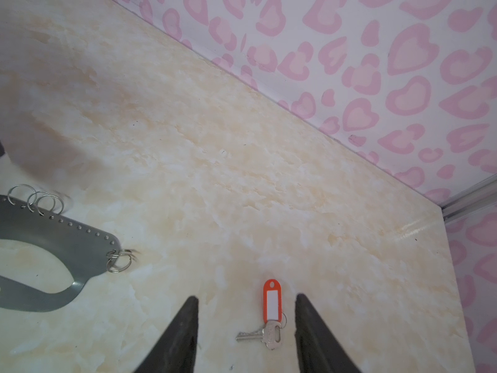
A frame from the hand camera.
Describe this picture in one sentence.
A gripper's two dark fingers reach over a pale marbled surface, with small objects lying on it and a heart-patterned wall behind.

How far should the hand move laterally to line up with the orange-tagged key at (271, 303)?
The sideways correction needed to align the end effector with the orange-tagged key at (271, 303) is 3.2 cm right.

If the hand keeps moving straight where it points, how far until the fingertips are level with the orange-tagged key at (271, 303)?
Ignoring sideways offset, the orange-tagged key at (271, 303) is ahead of the fingertips along the gripper's axis by 9.8 cm.

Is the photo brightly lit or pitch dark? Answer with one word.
Bright

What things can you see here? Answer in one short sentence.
I can see a key with an orange tag, a curved grey piece with metal rings, two dark gripper fingers and pink heart wallpaper.

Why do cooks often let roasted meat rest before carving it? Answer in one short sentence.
Resting helps the meat hold on to its juices when it is cut.

